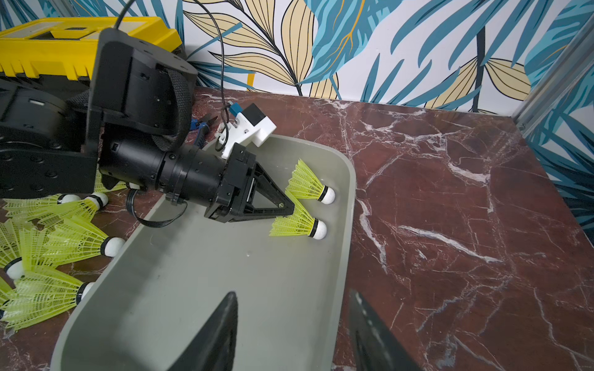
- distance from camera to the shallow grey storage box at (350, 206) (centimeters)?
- roughly 27.0 centimeters
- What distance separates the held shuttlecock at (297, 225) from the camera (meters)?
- roughly 0.286 meters
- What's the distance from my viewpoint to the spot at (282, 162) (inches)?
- roughly 15.4 inches
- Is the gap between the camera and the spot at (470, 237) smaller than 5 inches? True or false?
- false
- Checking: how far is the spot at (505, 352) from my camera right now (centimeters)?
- roughly 22.4 centimeters
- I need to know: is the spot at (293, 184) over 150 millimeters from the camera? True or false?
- true
